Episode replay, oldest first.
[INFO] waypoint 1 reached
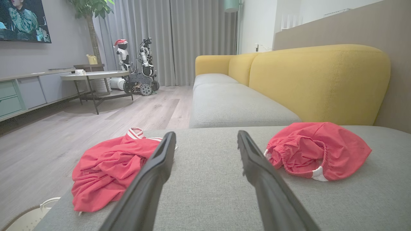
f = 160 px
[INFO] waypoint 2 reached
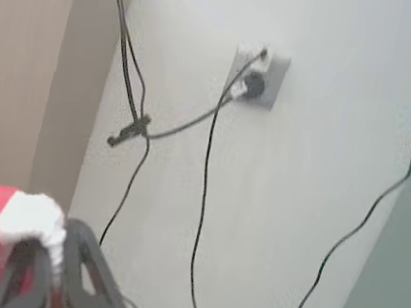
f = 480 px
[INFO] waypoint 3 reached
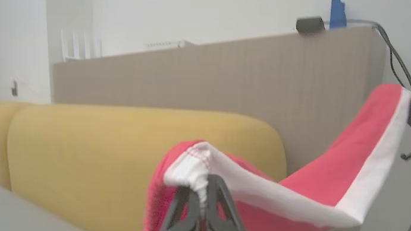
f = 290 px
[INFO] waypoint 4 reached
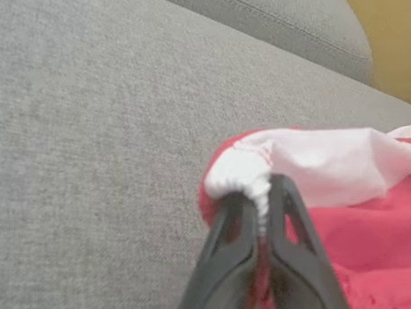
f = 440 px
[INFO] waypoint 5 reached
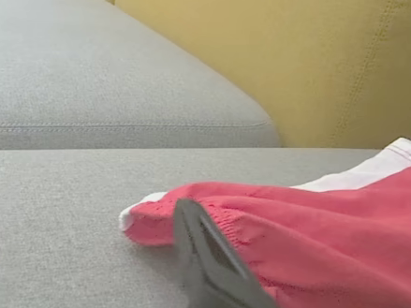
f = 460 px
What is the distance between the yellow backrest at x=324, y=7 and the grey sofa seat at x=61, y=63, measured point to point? 391 millimeters.
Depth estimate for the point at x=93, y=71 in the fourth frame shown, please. 184 millimeters.
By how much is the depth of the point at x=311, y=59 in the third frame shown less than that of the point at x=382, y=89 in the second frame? 157 millimeters.
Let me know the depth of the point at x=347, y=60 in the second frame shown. 919 millimeters.
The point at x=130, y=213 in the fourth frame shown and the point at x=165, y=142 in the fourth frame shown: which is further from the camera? The point at x=165, y=142 in the fourth frame shown.
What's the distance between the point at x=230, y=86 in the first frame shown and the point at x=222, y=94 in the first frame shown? 384 millimeters.
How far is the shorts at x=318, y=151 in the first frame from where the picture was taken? 322 millimeters.
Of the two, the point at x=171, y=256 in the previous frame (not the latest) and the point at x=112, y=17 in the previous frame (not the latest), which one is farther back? The point at x=112, y=17 in the previous frame (not the latest).
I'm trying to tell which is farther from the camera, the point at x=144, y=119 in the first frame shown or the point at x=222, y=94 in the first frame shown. The point at x=144, y=119 in the first frame shown.
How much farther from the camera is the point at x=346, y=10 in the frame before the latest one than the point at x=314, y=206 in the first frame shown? 348 millimeters.
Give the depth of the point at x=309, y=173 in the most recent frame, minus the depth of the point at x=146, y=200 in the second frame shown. -479 millimeters.
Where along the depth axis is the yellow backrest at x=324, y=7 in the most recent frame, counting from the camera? 736 millimeters.
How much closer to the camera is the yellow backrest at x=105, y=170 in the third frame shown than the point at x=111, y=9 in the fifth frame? 495 millimeters.
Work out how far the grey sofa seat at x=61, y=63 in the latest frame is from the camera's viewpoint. 677 millimeters.
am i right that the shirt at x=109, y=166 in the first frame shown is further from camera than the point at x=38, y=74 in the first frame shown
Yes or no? No.
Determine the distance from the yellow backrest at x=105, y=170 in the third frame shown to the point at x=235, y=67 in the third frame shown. 476 millimeters.
